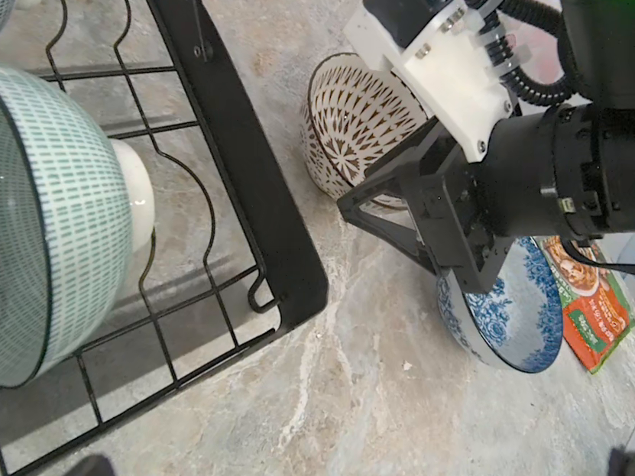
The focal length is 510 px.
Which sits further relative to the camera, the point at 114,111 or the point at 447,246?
the point at 114,111

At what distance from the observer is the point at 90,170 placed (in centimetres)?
17.6

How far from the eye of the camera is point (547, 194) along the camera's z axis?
22.5cm

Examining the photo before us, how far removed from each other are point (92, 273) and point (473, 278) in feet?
0.553

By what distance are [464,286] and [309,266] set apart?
0.264 feet

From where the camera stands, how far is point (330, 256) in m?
0.358

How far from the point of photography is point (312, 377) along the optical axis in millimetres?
323

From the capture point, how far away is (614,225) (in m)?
0.216

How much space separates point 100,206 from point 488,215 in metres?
0.173

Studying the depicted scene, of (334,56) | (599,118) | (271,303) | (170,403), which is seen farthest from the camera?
(334,56)

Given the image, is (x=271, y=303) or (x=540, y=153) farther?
(x=271, y=303)

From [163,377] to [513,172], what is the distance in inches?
7.81

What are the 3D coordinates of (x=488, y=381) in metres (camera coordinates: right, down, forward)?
(0.136, 0.104, 0.405)

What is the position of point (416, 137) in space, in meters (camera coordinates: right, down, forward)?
(0.059, -0.056, 0.294)

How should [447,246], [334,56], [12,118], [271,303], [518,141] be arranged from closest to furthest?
[12,118] → [518,141] → [447,246] → [271,303] → [334,56]

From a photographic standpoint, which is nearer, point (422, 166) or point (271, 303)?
point (422, 166)

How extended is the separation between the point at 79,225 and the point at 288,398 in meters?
0.177

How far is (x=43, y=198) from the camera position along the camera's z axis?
0.158 m

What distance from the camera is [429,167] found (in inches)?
9.79

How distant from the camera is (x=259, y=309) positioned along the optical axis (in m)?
0.309

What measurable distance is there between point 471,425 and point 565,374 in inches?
5.59

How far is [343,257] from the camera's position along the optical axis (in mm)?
364

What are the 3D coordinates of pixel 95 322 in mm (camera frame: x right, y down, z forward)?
(-77, 27, 193)
